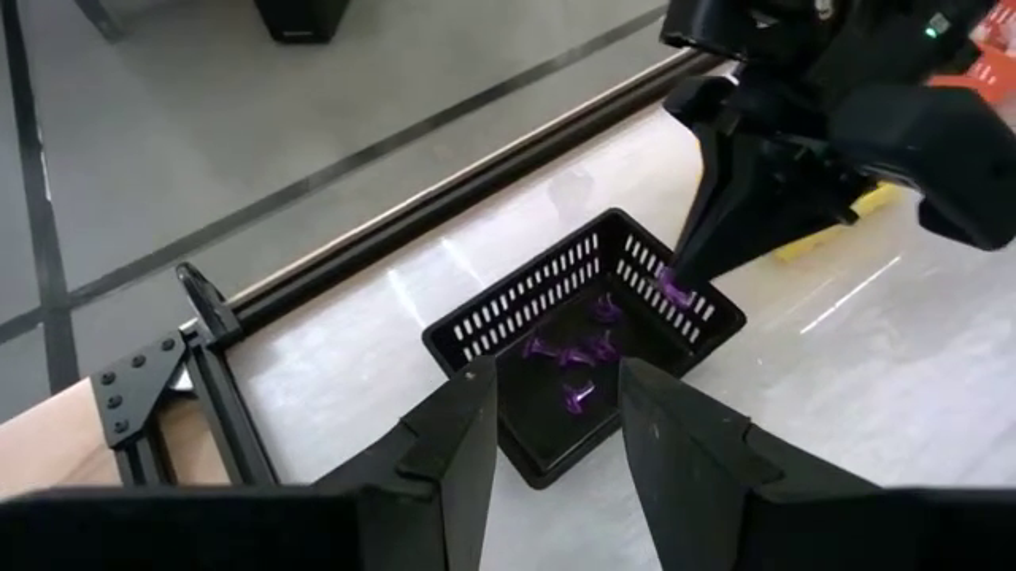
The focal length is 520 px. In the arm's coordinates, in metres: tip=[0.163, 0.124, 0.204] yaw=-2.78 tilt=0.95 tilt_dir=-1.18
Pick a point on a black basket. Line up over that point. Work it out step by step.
Black basket: pixel (608, 259)
Going straight down, the gripper lands at: (552, 542)
Gap right in the image ≈ 0.047 m
Gap up in the image ≈ 0.176 m
Image right, in the arm's axes = (cos(yaw), sin(yaw)) = (cos(-2.78), sin(-2.78)) = (-0.935, -0.354)
Image up, in the arm's axes = (-sin(yaw), cos(yaw)) = (0.354, -0.935)
Move = gap right × image right + gap up × image up = 0.047 × (-0.935, -0.354) + 0.176 × (0.354, -0.935) = (0.018, -0.181) m
Goal = tip + move = (0.163, 0.124) + (0.018, -0.181) = (0.181, -0.057) m
Distance to move = √(0.018² + (-0.181)²) = 0.182 m
Lined up before moving (within 0.02 m)? 0.182 ≥ 0.02, so no
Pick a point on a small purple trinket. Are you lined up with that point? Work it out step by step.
Small purple trinket: pixel (577, 395)
Going straight down, the gripper lands at: (552, 542)
Gap right in the image ≈ 0.018 m
Gap up in the image ≈ 0.083 m
Image right, in the arm's axes = (cos(yaw), sin(yaw)) = (cos(-2.78), sin(-2.78)) = (-0.935, -0.354)
Image up, in the arm's axes = (-sin(yaw), cos(yaw)) = (0.354, -0.935)
Move = gap right × image right + gap up × image up = 0.018 × (-0.935, -0.354) + 0.083 × (0.354, -0.935) = (0.013, -0.084) m
Goal = tip + move = (0.163, 0.124) + (0.013, -0.084) = (0.176, 0.040) m
Distance to move = √(0.013² + (-0.084)²) = 0.085 m
Lined up (within 0.02 m)? 0.085 ≥ 0.02, so no
